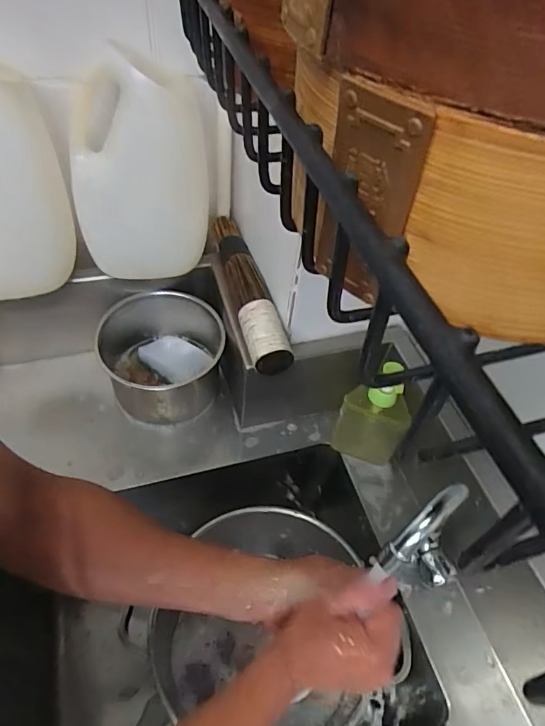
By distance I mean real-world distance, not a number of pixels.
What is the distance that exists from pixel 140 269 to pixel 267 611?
0.47m

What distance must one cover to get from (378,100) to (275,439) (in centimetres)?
62.8

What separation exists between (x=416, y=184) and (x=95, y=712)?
2.898 ft

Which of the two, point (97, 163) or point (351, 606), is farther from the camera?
point (97, 163)

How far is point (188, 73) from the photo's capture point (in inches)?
23.73

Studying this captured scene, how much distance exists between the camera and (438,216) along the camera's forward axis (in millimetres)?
119

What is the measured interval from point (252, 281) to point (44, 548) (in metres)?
0.39

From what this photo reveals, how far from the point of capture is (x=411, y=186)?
11.6 cm

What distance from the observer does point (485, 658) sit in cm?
55.0

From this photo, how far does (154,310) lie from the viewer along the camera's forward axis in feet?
2.46

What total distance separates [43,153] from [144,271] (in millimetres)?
188

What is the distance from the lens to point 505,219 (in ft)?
0.37

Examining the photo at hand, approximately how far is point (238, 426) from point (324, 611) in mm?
358

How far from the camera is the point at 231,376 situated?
825 millimetres

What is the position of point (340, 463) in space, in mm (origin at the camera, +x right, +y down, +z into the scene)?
(103, 153, 723)

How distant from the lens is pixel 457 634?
0.56 m

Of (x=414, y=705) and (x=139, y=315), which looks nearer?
(x=414, y=705)

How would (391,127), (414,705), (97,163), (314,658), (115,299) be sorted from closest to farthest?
(391,127), (314,658), (414,705), (97,163), (115,299)

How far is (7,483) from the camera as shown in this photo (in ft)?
1.23

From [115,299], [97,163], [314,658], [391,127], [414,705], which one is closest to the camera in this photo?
[391,127]

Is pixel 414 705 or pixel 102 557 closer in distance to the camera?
pixel 102 557

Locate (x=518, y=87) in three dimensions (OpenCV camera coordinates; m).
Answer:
(0.048, -0.054, 0.094)

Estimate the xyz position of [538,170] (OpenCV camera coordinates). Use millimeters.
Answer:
(57, -41, 102)
